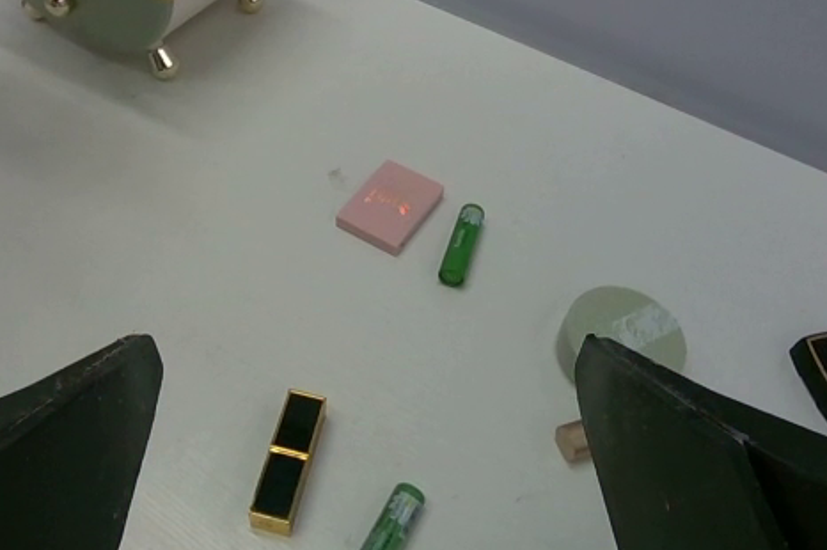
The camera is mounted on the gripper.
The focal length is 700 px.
Suppose a robot drags the gold-black tube seen at x=284, y=458 a little to the right. Relative to the image, is that away from the centre or toward the centre? toward the centre
Should a centred tool travel towards or away from the left side of the frame to grab the gold-black tube seen at x=284, y=458? towards
Using a heat-style depth colormap where near is light and far is dark, would the pink square compact or the green tube seen at x=382, y=549 be the lighter patch? Answer the pink square compact or the green tube seen at x=382, y=549. the green tube
Scrolling through this picture from its upper end, which of the gold-black tube seen at x=284, y=458 or the green tube seen at x=382, y=549 do you come across first? the gold-black tube
Trimming the image from the top edge downward, which of the pink square compact or the gold-black tube seen at x=284, y=458 stays visible longer? the gold-black tube
If you index the photo as a matrix with rows counted from the top, does the green tube seen at x=382, y=549 sit in a later row than the pink square compact? yes
